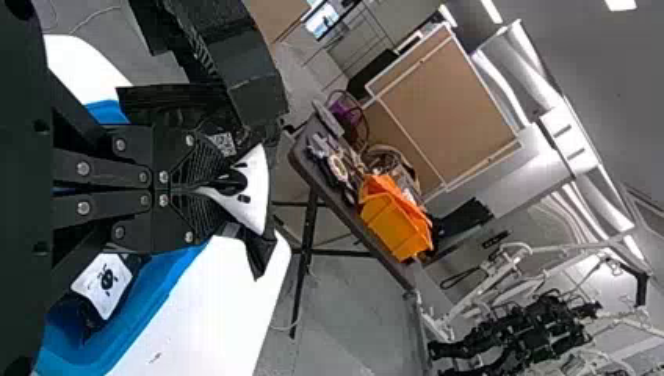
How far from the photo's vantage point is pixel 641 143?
11.259ft

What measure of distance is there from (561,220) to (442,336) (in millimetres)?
2766

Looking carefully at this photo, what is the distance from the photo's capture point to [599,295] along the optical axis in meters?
4.155

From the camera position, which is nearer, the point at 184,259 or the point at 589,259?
the point at 184,259

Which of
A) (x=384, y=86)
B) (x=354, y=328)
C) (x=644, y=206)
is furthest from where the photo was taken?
(x=644, y=206)

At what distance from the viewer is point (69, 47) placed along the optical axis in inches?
23.80

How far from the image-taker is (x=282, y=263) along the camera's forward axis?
2.386 feet

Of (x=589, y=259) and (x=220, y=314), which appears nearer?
(x=220, y=314)

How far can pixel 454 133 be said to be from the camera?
135.61 inches

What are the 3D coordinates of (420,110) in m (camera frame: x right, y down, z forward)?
(0.832, -0.761, 3.403)

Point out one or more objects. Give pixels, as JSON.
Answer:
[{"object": "black packet", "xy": [254, 185]}]

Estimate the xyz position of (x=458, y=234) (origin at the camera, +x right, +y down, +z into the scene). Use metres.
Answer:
(1.738, 0.689, 4.889)

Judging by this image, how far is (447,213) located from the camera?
4986mm

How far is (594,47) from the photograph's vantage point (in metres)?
3.077

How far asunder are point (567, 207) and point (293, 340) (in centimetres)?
450.2

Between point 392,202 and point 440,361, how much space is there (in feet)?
8.026

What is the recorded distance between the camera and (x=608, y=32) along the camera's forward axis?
277.6 cm

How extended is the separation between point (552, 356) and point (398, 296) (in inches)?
51.29
